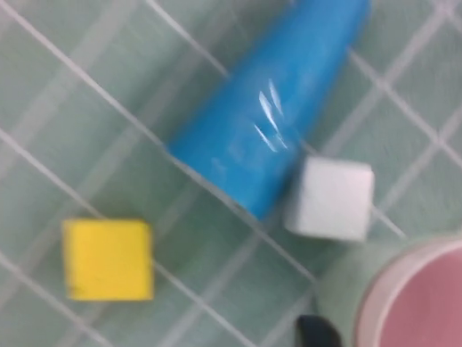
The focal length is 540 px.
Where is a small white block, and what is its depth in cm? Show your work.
Location: (330, 201)
Edge pixels: (291, 193), (371, 204)
Span in pixels = sqrt((371 - 291)**2 + (204 - 193)**2) = 81 px
Physical span ~ 4.0 cm
Distance = focal length * physical span / span in pixels = 540 * 4.0 / 81 = 26.7 cm
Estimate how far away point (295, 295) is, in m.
0.325
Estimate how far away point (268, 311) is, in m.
0.325
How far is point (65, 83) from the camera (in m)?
0.319
